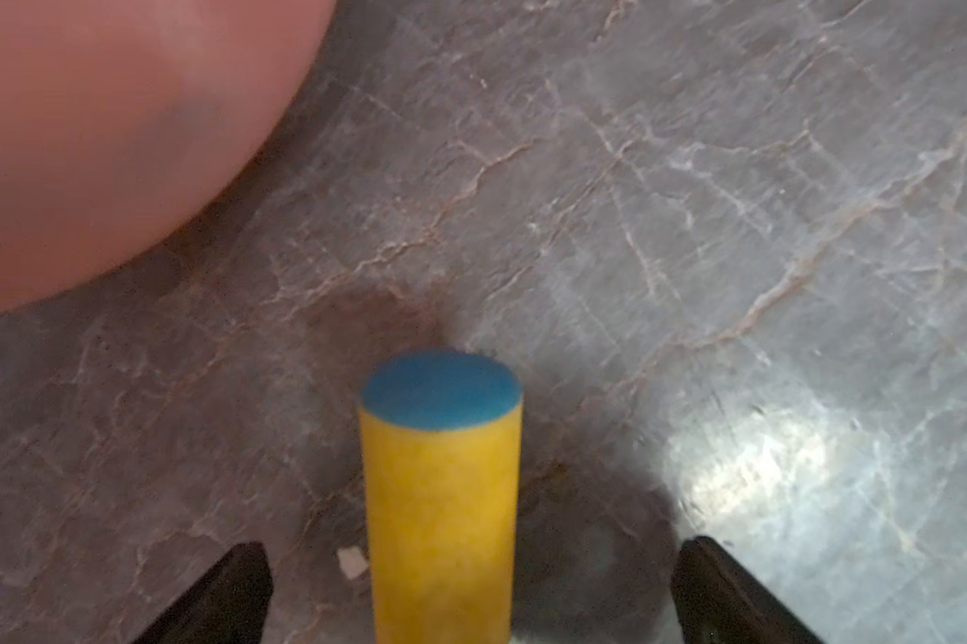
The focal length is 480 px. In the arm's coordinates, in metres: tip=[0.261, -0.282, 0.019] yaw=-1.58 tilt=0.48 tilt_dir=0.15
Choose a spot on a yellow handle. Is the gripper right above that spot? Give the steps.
Yellow handle: pixel (436, 569)
Spot straight below the gripper: (472, 562)
Gap right in the image ≈ -0.003 m
Gap up in the image ≈ 0.011 m
Image right, in the arm's axes = (cos(yaw), sin(yaw)) = (cos(-1.58), sin(-1.58)) = (-0.009, -1.000)
Image up, in the arm's axes = (-sin(yaw), cos(yaw)) = (1.000, -0.009)
Move = gap right × image right + gap up × image up = -0.003 × (-0.009, -1.000) + 0.011 × (1.000, -0.009) = (0.011, 0.003) m
Target = tip + move = (0.261, -0.282) + (0.011, 0.003) = (0.272, -0.279) m
Distance to move = √(0.011² + 0.003²) = 0.011 m
Lined up (within 0.02 m)? 0.011 < 0.02, so yes
